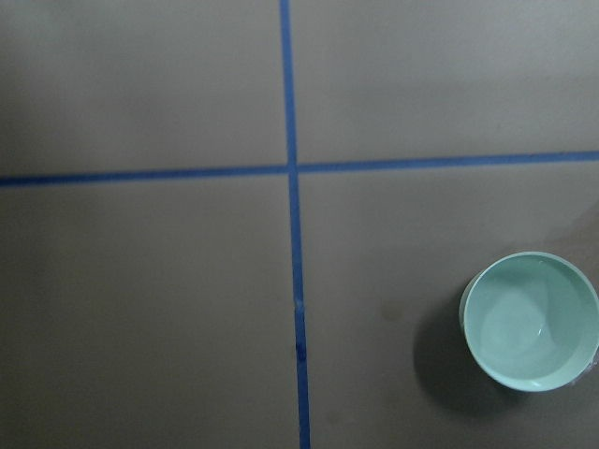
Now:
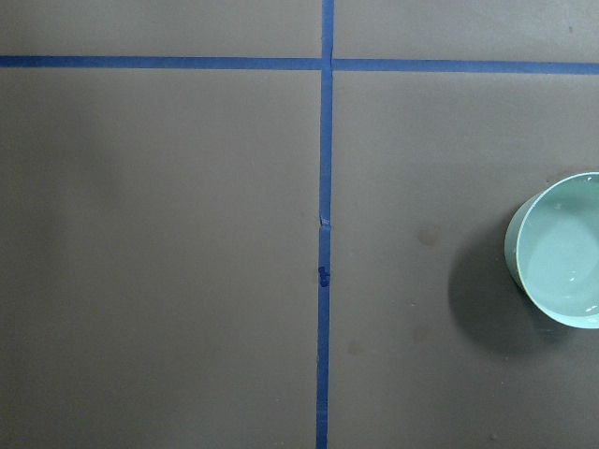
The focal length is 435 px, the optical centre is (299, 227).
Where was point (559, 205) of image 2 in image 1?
[503, 278]
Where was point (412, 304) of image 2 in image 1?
[381, 374]
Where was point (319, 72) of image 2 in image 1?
[286, 176]
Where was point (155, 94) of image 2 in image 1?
[148, 202]
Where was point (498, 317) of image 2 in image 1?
[460, 382]
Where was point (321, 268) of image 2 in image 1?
[298, 346]
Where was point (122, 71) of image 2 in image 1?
[119, 184]
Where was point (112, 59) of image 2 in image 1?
[111, 175]
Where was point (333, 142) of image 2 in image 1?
[302, 234]
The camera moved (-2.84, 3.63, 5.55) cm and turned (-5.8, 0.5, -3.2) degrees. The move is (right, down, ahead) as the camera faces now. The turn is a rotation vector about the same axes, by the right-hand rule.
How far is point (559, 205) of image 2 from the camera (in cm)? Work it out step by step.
Same point in image 1: (503, 278)
Lens distortion: small
Without the rotation = (503, 278) rotated by (5.8, -0.5, 3.2) degrees = (495, 245)
Parallax in x = 495 - 559 = -64 px
Pixels from centre = 495 - 299 = 196 px
Depth = (focal length * move right - pixels from centre * move ahead) / parallax = (435 * (-2.84) - 196 * 5.55) / (-64) = (-1235.4 - 1087.8) / (-64) = -2323.2 / (-64) = 36.3 cm
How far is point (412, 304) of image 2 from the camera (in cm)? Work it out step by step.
Same point in image 1: (381, 374)
Lens distortion: small
Without the rotation = (381, 374) rotated by (5.8, -0.5, 3.2) degrees = (368, 330)
Parallax in x = 368 - 412 = -44 px
Pixels from centre = 368 - 299 = 69 px
Depth = (focal length * move right - pixels from centre * move ahead) / parallax = (435 * (-2.84) - 69 * 5.55) / (-44) = (-1235.4 - 382.95) / (-44) = -1618.35 / (-44) = 36.8 cm
